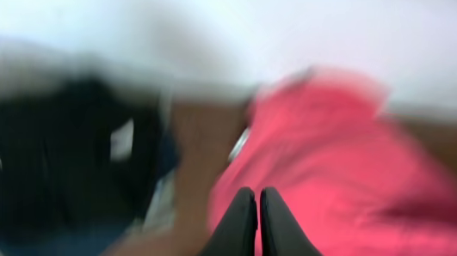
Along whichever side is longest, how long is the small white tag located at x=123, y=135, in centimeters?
Approximately 4.8 cm.
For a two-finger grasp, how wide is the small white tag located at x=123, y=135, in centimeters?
It measures about 2.9 cm.
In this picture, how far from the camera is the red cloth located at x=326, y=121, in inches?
I'd say 22.2 in.
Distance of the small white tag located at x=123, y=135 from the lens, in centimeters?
It's roughly 39.3 cm from the lens.
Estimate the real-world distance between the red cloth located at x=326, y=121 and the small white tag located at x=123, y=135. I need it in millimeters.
approx 370 mm
